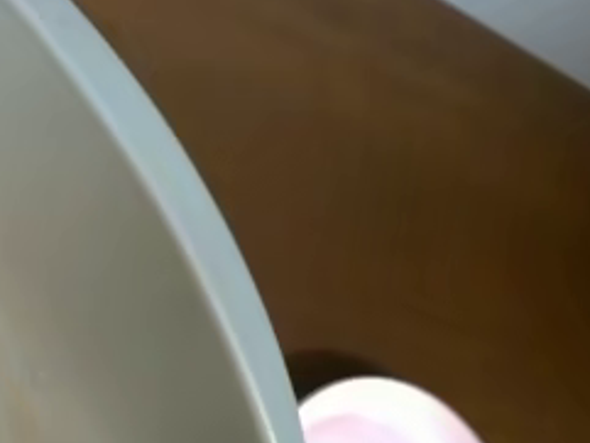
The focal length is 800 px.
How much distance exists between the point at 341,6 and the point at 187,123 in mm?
183

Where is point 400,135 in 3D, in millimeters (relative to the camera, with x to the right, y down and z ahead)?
(72, -58, 543)

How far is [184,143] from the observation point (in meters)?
0.422

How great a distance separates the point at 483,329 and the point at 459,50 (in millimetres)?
233

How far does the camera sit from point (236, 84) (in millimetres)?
463

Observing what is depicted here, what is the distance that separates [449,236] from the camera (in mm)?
533

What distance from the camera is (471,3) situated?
0.650 meters

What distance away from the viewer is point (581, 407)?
555 millimetres

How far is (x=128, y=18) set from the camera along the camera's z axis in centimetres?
43.2

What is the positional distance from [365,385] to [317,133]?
0.543ft

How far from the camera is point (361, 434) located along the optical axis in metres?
0.415

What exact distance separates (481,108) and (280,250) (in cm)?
26.0

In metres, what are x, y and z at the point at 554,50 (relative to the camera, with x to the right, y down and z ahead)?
(0.228, -0.150, 0.701)

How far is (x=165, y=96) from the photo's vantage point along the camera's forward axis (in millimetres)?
426

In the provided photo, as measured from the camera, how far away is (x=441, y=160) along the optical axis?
1.838 feet

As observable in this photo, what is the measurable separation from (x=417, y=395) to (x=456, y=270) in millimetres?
124

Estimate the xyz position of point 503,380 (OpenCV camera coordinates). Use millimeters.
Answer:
(136, 104, 512)
